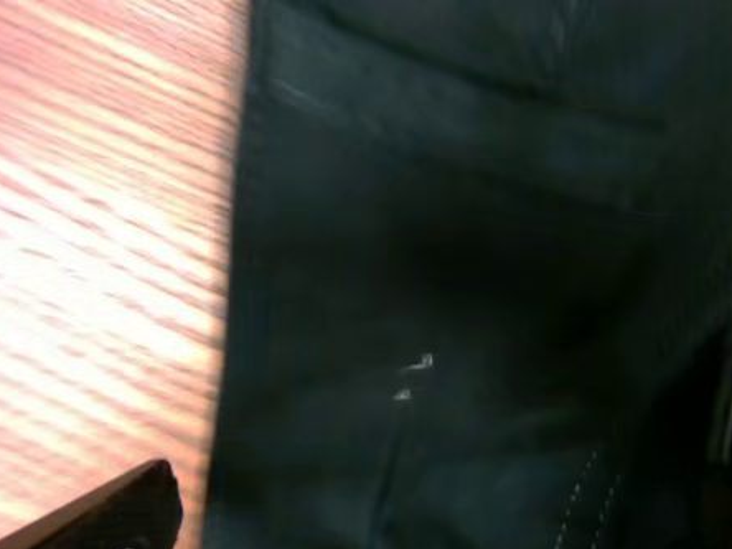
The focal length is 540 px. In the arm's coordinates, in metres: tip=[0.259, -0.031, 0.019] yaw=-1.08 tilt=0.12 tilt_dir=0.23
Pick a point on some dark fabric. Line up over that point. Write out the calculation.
Dark fabric: at (563, 183)
Going straight down, the gripper lands at: (433, 400)
Gap right in the picture ≈ 0.026 m
Gap up in the picture ≈ 0.049 m
Picture right, in the arm's axes = (cos(yaw), sin(yaw)) = (cos(-1.08), sin(-1.08)) = (0.471, -0.882)
Picture up, in the arm's axes = (-sin(yaw), cos(yaw)) = (0.882, 0.471)
Move = gap right × picture right + gap up × picture up = 0.026 × (0.471, -0.882) + 0.049 × (0.882, 0.471) = (0.055, 0.000) m
New position = tip + move = (0.259, -0.031) + (0.055, 0.000) = (0.314, -0.031) m
Length of the move = √(0.055² + 0.000²) = 0.055 m
Lined up to begin with (within 0.02 m)? 0.055 ≥ 0.02, so no
